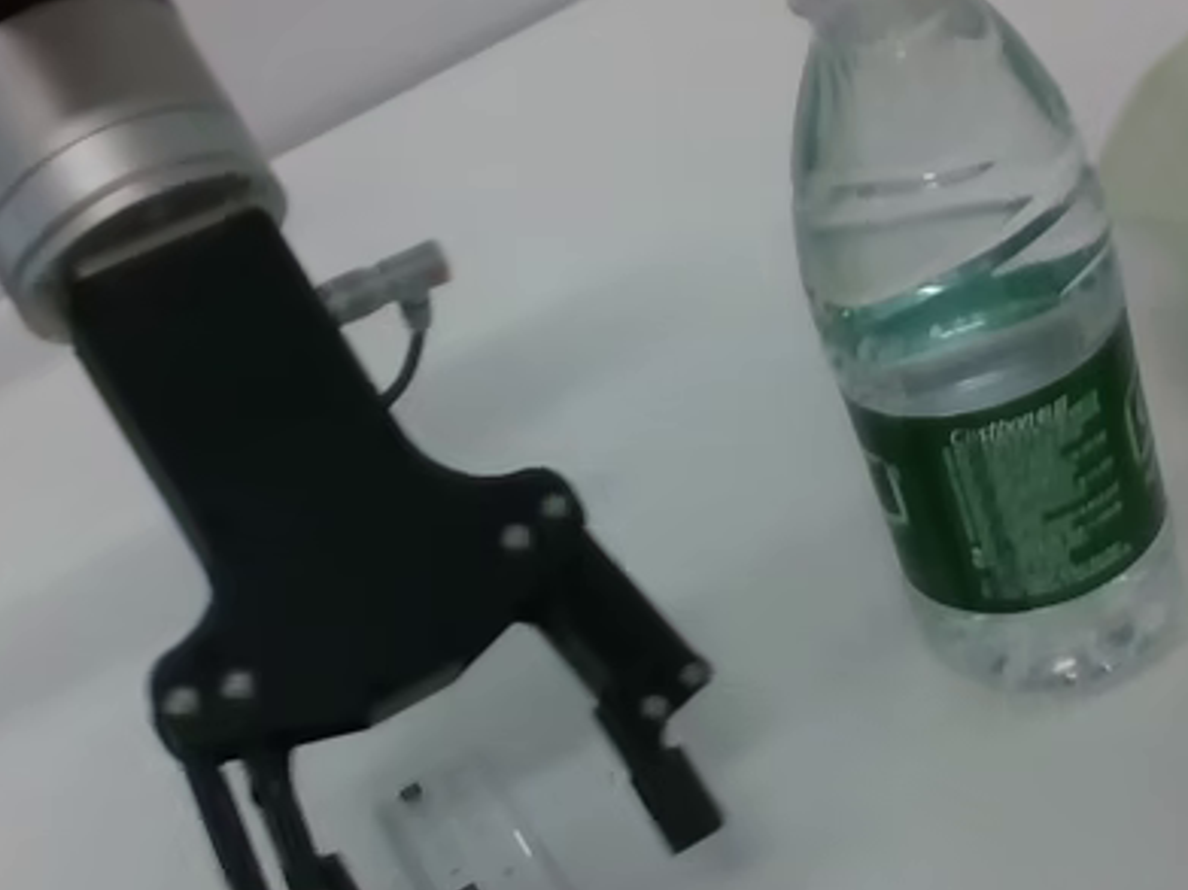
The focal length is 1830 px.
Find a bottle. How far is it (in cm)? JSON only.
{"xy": [955, 244], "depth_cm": 34.0}
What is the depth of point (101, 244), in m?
0.34
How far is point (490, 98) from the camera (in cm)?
78.1
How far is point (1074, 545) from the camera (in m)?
0.38
